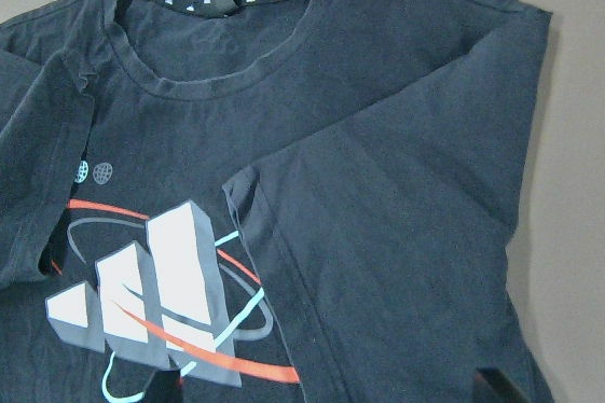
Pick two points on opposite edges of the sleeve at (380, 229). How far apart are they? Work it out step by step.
Physical size ≈ 16.7 cm
Opposite edges: (236, 224), (511, 235)
Size in the image = √((511 - 236)² + (235 - 224)²) = 275 px
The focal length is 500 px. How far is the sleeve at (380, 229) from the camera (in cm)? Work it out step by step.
Distance = focal length × physical size / size in the image = 500 × 16.7 / 275 = 30.4 cm
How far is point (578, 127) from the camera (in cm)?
27.6
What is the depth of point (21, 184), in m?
0.409
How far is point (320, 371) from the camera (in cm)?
29.2
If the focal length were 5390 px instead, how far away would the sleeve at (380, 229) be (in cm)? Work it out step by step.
Distance = focal length × physical size / size in the image = 5390 × 16.7 / 275 = 327.3 cm
